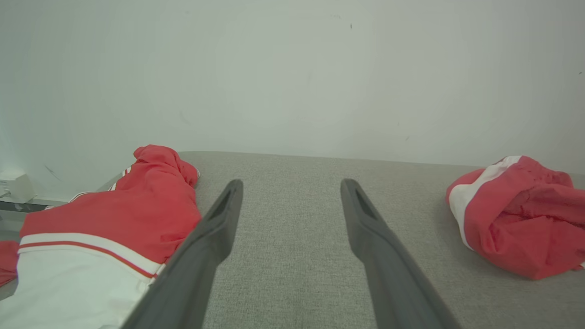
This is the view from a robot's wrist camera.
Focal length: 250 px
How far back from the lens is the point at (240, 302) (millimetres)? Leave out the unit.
196
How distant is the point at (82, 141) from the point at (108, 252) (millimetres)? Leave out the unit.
618
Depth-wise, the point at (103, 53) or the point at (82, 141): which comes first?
point at (103, 53)
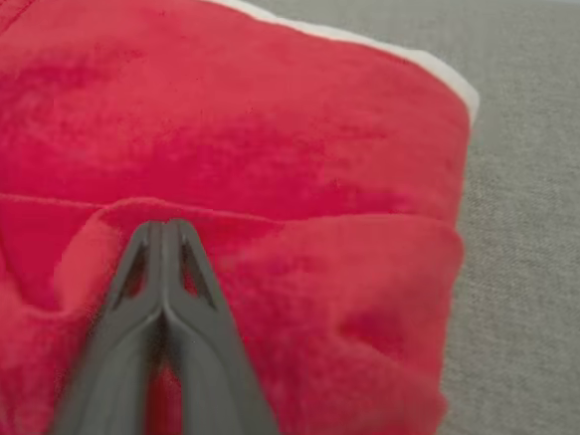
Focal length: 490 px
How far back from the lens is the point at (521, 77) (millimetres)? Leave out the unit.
206
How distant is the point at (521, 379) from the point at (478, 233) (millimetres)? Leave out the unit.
42
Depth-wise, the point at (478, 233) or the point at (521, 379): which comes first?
point at (521, 379)
